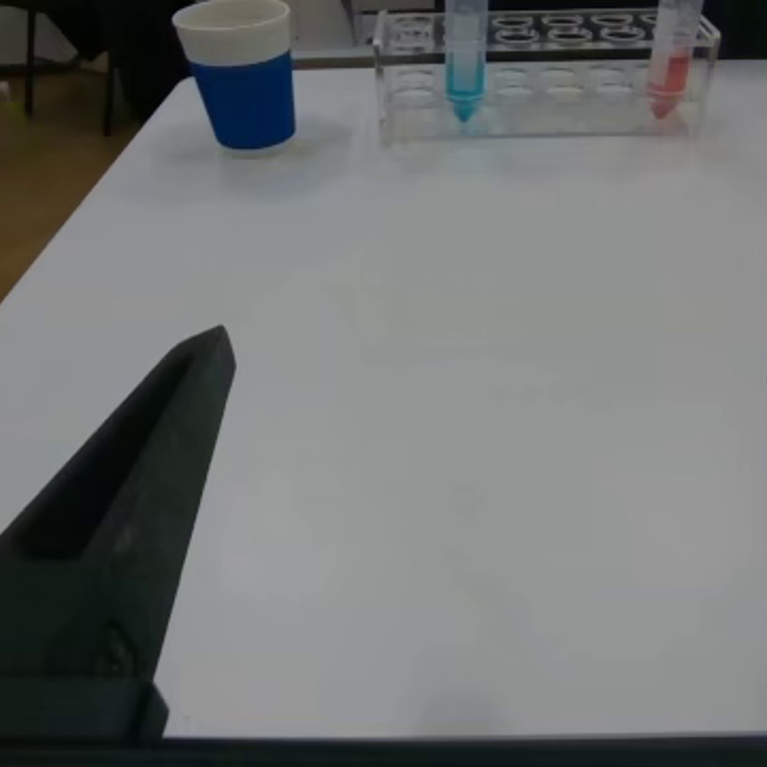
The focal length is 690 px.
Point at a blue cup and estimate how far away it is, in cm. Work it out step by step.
Position in the image: (233, 30)
Edges: (197, 79), (290, 72)
Size in the image = sqrt((290 - 197)^2 + (79 - 72)^2) = 93 px
Physical size: about 6.2 cm
Distance = focal length * physical size / size in the image = 690 * 6.2 / 93 = 46.0 cm
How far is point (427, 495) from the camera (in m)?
0.276
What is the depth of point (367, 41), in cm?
204.8
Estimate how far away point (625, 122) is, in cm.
50.6
